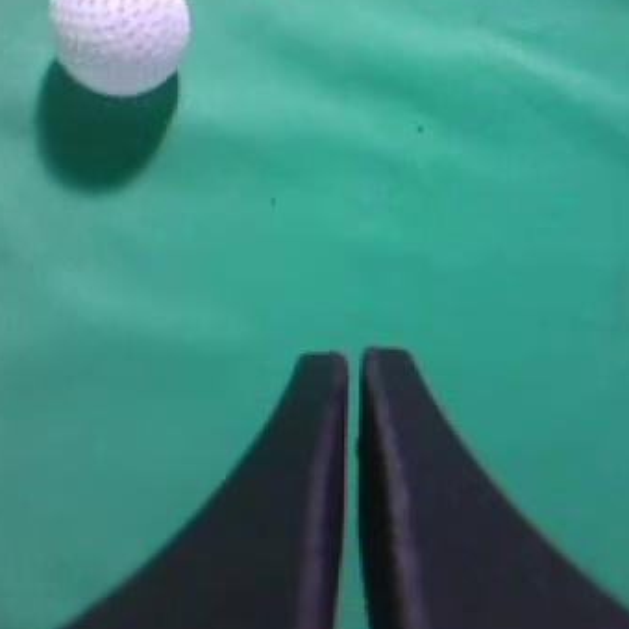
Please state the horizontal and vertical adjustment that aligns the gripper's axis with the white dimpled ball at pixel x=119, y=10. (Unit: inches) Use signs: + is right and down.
-2.5, -1.1

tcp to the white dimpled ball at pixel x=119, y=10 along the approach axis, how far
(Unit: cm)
14.7

